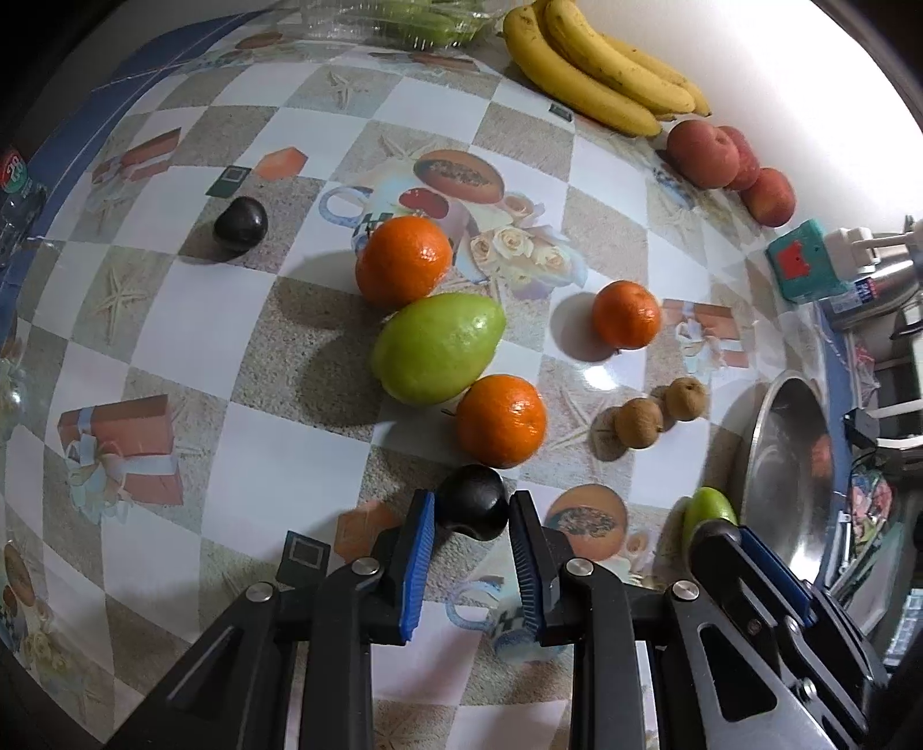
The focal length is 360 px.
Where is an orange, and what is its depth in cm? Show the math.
Pixel: (501, 420)
Endpoints: (473, 459), (530, 383)
Size in the image = √((530 − 473)² + (459 − 383)²) = 95 px
Real size ≈ 3.6 cm
Depth = focal length × real size ÷ size in the image = 360 × 3.6 ÷ 95 = 13.6 cm
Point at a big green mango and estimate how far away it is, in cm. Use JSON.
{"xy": [437, 355], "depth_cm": 11.9}
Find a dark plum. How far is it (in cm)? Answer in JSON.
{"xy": [472, 501], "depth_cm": 12.3}
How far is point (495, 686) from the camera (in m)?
0.139
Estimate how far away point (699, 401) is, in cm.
16.7
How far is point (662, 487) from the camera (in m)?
0.179
